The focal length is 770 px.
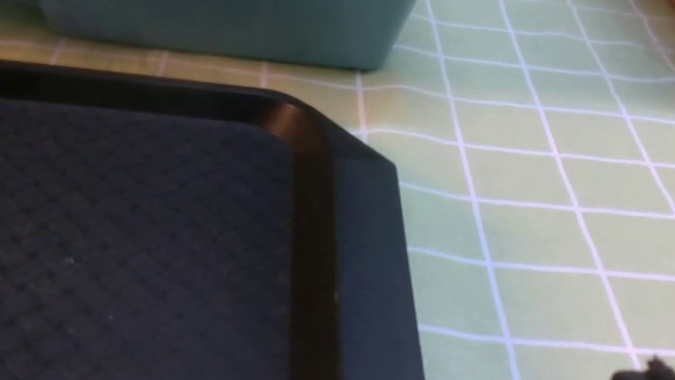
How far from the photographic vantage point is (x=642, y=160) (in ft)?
1.210

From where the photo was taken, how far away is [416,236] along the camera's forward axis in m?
0.311

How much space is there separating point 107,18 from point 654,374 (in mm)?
329

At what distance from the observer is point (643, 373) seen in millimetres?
103

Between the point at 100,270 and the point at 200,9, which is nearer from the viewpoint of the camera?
the point at 100,270

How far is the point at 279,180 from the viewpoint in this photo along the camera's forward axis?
324 millimetres

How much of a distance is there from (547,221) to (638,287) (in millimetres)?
47

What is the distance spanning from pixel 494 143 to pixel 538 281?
0.088m

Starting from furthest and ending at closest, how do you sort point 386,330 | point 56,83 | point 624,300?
point 56,83, point 624,300, point 386,330

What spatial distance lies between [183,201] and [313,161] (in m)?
0.057

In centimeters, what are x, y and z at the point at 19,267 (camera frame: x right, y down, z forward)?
(-10.7, 2.7, 27.1)

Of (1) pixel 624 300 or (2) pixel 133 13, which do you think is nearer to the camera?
(1) pixel 624 300

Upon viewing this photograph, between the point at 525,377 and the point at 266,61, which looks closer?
the point at 525,377

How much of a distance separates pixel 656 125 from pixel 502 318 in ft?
0.568

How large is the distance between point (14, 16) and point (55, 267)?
17.9cm

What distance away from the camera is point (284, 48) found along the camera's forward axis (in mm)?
389

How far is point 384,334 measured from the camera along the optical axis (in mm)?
248

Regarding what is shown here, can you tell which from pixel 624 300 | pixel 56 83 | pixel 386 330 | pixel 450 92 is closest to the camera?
pixel 386 330

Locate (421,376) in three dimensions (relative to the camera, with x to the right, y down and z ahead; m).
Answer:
(0.026, 0.058, 0.237)

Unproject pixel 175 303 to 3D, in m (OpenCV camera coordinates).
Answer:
(-0.055, 0.039, 0.267)

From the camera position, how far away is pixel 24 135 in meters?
0.324

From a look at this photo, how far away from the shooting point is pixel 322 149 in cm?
32.7

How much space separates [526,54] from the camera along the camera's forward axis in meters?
0.436
